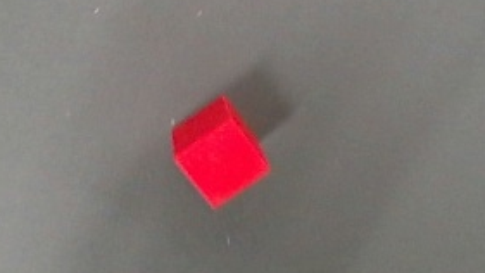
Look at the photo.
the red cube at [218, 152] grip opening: 36 mm
